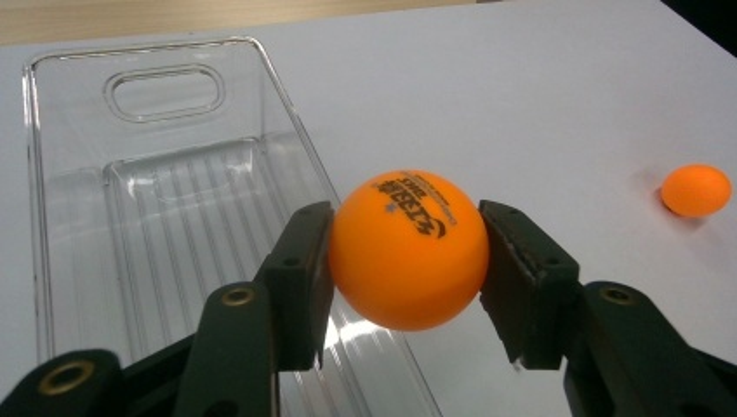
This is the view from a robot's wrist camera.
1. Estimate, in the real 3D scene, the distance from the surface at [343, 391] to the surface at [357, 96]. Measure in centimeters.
21.0 cm
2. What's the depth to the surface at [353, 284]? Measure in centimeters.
7.7 cm
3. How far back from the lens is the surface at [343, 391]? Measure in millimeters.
183 mm
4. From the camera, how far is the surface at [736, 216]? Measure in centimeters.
30.9 cm
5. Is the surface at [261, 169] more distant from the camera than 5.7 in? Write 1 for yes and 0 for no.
1
